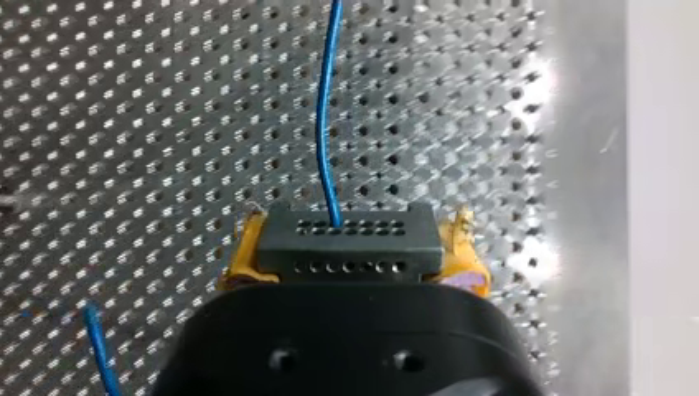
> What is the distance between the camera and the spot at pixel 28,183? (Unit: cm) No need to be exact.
34 cm
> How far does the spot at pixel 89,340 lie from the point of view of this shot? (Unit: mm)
335 mm
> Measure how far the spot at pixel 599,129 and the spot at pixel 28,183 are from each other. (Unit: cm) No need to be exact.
39 cm
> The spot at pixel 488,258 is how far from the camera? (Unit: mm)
324 mm
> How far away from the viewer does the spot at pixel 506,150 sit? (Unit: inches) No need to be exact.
13 in
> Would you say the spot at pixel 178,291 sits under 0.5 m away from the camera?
yes
